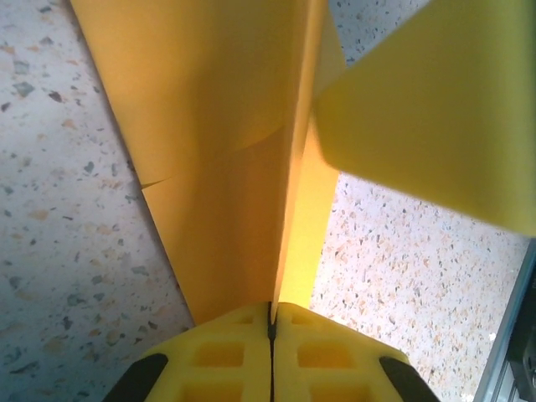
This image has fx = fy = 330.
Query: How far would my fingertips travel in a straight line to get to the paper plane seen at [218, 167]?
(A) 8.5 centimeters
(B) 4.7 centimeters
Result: (B)
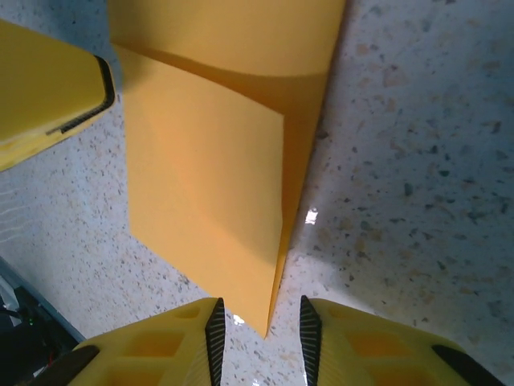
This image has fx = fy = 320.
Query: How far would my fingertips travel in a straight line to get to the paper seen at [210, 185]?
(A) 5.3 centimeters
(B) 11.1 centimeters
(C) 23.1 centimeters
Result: (A)
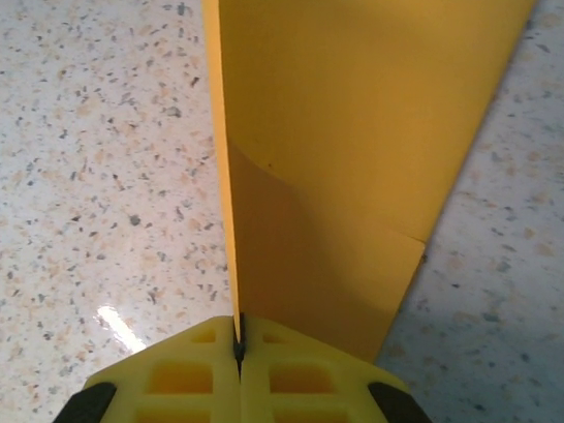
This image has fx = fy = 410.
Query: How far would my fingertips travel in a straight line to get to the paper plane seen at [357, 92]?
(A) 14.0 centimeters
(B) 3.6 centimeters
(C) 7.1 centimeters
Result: (C)
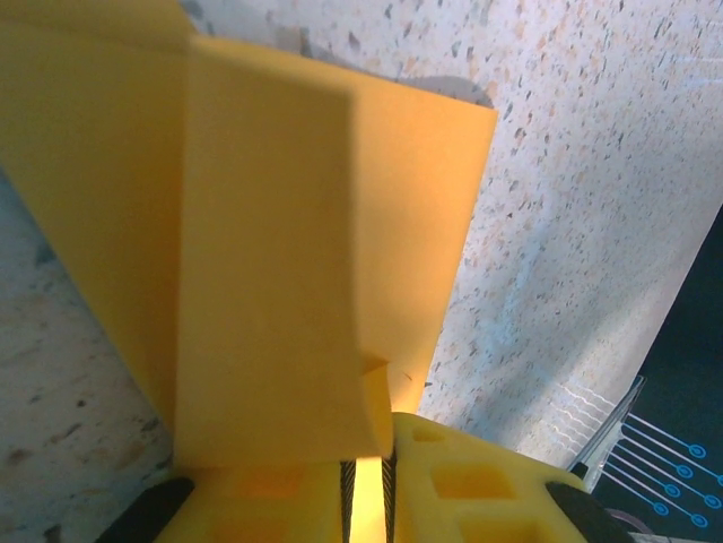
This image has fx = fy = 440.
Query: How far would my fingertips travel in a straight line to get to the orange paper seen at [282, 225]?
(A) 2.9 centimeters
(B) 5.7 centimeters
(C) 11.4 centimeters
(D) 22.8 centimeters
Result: (B)
